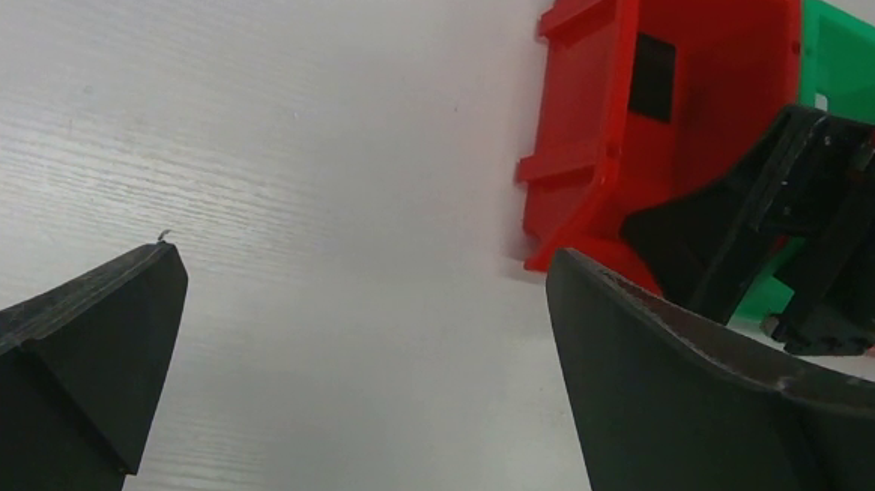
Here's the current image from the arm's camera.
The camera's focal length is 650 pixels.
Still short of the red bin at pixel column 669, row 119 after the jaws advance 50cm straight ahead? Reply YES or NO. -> NO.
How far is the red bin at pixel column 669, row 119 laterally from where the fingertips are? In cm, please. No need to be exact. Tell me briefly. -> Should be 18cm right.
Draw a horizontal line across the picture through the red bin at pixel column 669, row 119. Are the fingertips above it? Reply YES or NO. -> NO.
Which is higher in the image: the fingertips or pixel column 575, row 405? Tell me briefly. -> In the image, the fingertips appear higher than pixel column 575, row 405.
